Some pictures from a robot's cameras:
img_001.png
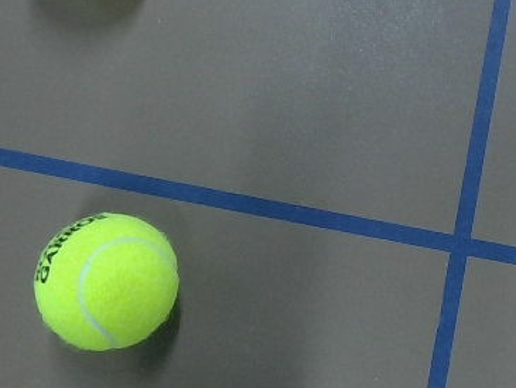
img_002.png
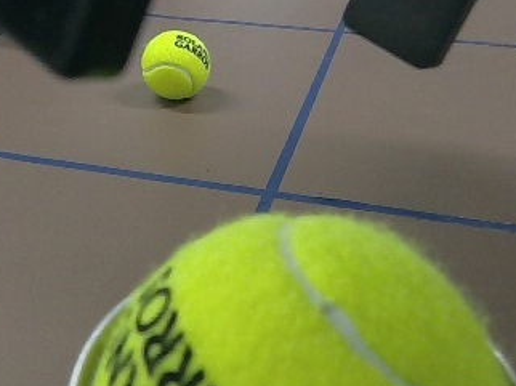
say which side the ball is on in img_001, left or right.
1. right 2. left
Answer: 2
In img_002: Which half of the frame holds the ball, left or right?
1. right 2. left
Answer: 2
